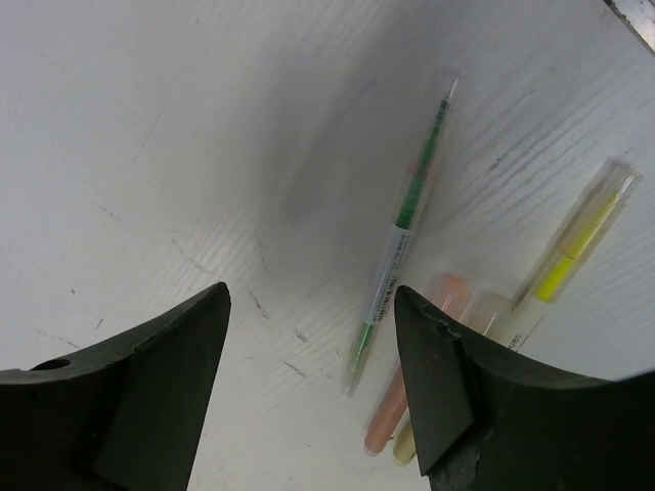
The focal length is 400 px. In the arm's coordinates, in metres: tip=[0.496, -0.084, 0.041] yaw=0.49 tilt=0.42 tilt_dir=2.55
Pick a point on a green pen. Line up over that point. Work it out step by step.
Green pen: pixel (417, 188)
Going straight down, the gripper lands at: (325, 262)
Offset right in the picture ≈ 0.034 m
Offset up in the picture ≈ 0.036 m
Picture right, in the arm's axes = (cos(yaw), sin(yaw)) = (cos(0.49), sin(0.49)) = (0.882, 0.471)
Picture up, in the arm's axes = (-sin(yaw), cos(yaw)) = (-0.471, 0.882)
Move = offset right × picture right + offset up × picture up = 0.034 × (0.882, 0.471) + 0.036 × (-0.471, 0.882) = (0.013, 0.048) m
New position = tip + move = (0.496, -0.084) + (0.013, 0.048) = (0.509, -0.036) m
Length of the move = √(0.013² + 0.048²) = 0.050 m
Lined up before moving (within 0.02 m)? 0.050 ≥ 0.02, so no
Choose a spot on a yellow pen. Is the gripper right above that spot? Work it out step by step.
Yellow pen: pixel (604, 205)
Going straight down, the gripper lands at: (325, 262)
Offset right in the picture ≈ 0.098 m
Offset up in the picture ≈ 0.036 m
Picture right, in the arm's axes = (cos(yaw), sin(yaw)) = (cos(0.49), sin(0.49)) = (0.882, 0.471)
Picture up, in the arm's axes = (-sin(yaw), cos(yaw)) = (-0.471, 0.882)
Move = offset right × picture right + offset up × picture up = 0.098 × (0.882, 0.471) + 0.036 × (-0.471, 0.882) = (0.069, 0.078) m
New position = tip + move = (0.496, -0.084) + (0.069, 0.078) = (0.565, -0.006) m
Length of the move = √(0.069² + 0.078²) = 0.104 m
Lined up (within 0.02 m)? 0.104 ≥ 0.02, so no
